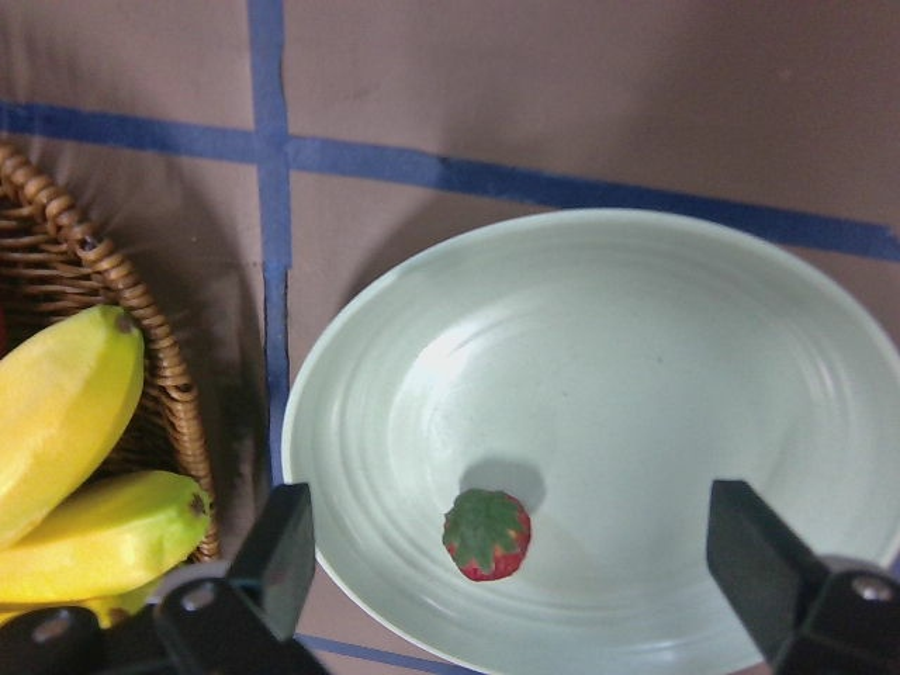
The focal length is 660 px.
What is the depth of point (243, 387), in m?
0.24
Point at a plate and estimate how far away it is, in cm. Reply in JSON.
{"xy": [598, 362], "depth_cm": 20.5}
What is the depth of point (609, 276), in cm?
18.4
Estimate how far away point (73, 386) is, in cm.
16.6
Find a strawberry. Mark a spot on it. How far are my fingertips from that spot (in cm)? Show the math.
Where the fingertips would meet: at (508, 495), depth ~ 15.9 cm
Strawberry: at (485, 523), depth ~ 22.2 cm
Ahead = object depth - fingertip depth = 22.2 - 15.9 = 6.3 cm
Right of the fingertips ~ -0.3 cm
Down from the fingertips ~ 2.5 cm
Total distance = sqrt(ahead**2 + right**2 + down**2) = sqrt(6.3**2 + (-0.3)**2 + 2.5**2) = 6.8 cm
